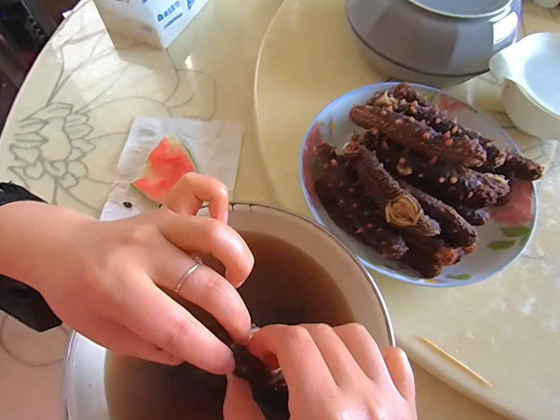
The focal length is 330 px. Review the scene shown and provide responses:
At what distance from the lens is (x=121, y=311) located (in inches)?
5.94

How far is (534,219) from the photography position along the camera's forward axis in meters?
0.27

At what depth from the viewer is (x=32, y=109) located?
38.7cm

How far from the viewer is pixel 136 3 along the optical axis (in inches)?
15.63

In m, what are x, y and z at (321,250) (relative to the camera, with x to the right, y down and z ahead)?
(0.031, 0.030, 0.253)

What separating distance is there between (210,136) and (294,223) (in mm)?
181

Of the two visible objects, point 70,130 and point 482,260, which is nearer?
point 482,260

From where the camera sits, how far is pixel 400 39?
1.084 ft

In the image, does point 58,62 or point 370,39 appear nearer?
point 370,39

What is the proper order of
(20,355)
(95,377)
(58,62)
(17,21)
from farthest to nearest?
(17,21)
(58,62)
(20,355)
(95,377)

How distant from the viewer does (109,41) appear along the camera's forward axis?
43.8 cm

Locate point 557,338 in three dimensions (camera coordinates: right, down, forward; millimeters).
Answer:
(222, 103, 266)

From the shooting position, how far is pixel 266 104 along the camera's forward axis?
372 millimetres

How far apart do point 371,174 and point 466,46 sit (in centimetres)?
18.3

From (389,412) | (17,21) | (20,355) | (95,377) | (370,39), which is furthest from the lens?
(17,21)

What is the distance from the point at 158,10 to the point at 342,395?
1.479ft

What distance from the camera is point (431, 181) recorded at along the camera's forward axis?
0.25 metres

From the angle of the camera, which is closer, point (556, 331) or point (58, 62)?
point (556, 331)

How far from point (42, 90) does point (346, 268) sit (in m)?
0.41

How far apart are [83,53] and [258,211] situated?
1.158 ft

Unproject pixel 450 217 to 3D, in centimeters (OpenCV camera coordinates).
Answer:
(12.7, 0.5, 24.7)

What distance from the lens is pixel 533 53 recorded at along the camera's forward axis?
1.058 ft
